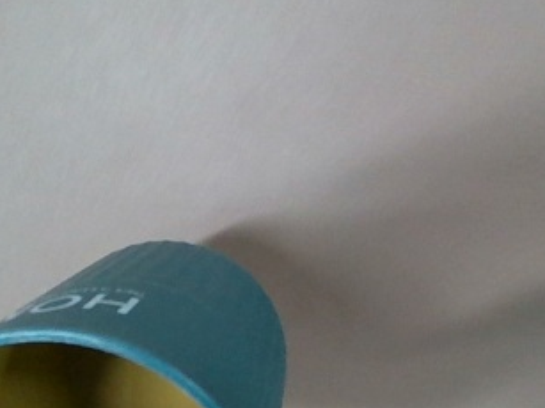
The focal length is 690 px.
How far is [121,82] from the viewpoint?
273 mm

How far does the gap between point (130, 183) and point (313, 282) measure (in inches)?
3.27

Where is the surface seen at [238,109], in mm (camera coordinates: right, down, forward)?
(-13, -36, 267)

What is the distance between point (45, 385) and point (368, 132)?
14.2 centimetres

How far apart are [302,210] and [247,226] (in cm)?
2.3

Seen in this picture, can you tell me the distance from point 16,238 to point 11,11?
91 millimetres

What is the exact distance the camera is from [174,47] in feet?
0.877

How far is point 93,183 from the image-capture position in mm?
282

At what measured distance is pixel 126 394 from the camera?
23.2 centimetres

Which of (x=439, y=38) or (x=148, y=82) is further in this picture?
(x=148, y=82)

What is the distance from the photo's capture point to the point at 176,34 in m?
0.266

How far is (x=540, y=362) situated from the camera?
0.261 metres

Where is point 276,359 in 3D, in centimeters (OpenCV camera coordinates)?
(0.1, 4.3, 19.0)

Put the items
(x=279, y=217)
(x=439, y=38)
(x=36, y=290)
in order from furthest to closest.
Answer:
(x=36, y=290) → (x=279, y=217) → (x=439, y=38)

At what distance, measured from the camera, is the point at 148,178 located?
0.278 metres

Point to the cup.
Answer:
[123, 359]

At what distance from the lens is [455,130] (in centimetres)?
25.4

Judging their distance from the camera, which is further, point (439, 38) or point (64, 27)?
point (64, 27)
